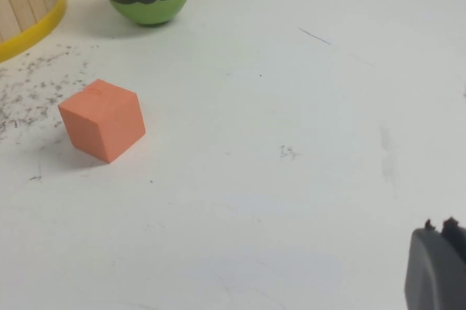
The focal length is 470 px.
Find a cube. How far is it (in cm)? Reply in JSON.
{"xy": [100, 111], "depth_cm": 29.1}
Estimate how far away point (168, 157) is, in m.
0.308
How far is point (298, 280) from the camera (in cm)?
23.8
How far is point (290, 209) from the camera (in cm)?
27.1
